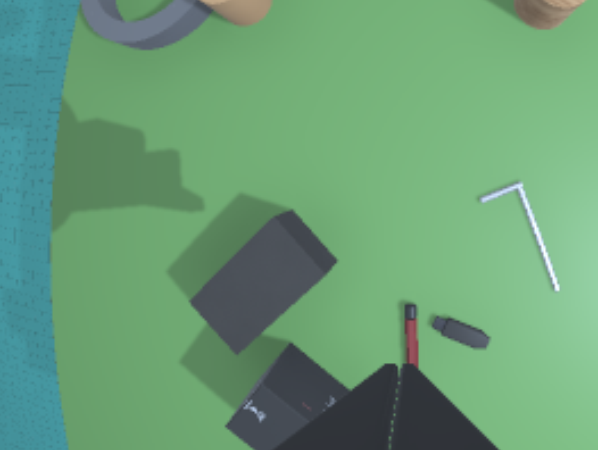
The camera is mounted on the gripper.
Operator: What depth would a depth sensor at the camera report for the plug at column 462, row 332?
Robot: 26.9 centimetres
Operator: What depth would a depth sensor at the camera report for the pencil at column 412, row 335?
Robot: 27.5 centimetres
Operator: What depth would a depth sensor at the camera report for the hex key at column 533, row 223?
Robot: 25.4 centimetres
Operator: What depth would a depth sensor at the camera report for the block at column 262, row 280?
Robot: 25.9 centimetres
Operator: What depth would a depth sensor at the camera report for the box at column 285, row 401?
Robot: 24.1 centimetres
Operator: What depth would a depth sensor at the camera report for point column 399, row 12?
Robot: 26.2 centimetres
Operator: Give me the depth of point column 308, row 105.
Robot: 28.1 centimetres
